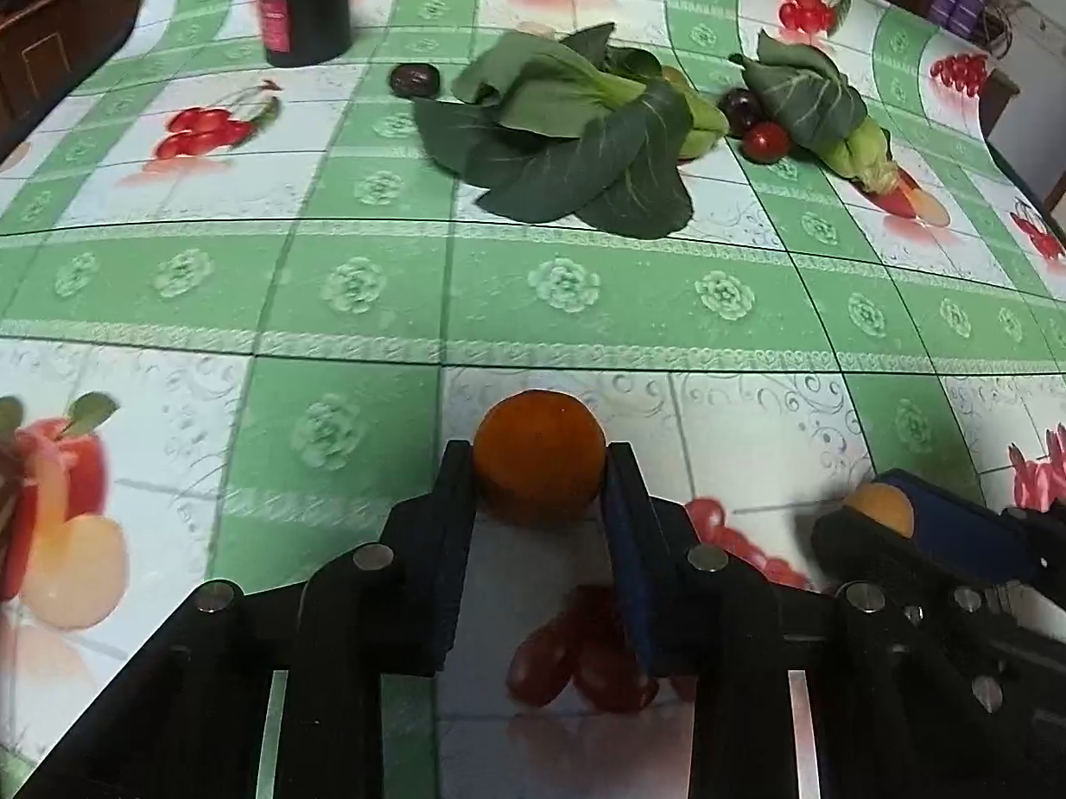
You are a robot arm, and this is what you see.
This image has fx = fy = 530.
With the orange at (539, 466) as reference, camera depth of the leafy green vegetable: farther.
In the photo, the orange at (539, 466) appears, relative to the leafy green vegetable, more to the left.
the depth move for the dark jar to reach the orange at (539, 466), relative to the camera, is closer
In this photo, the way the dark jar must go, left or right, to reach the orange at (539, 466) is right.
